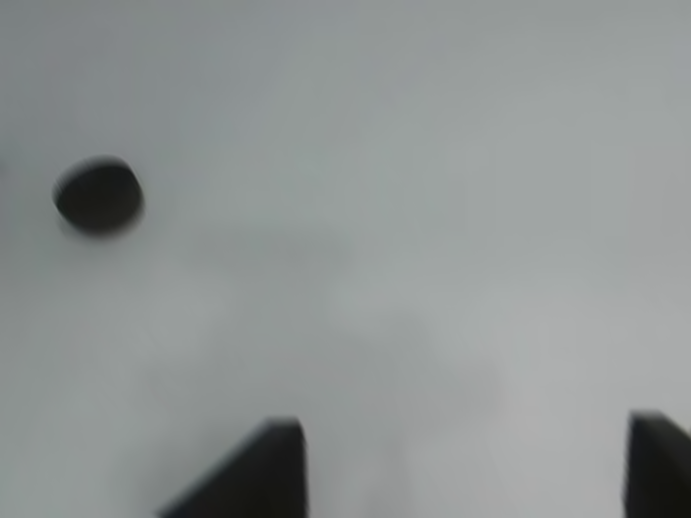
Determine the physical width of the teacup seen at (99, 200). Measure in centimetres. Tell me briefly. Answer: Best guess: 4.1 cm.
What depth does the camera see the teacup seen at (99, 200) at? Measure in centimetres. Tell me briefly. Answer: That's 43.5 cm.
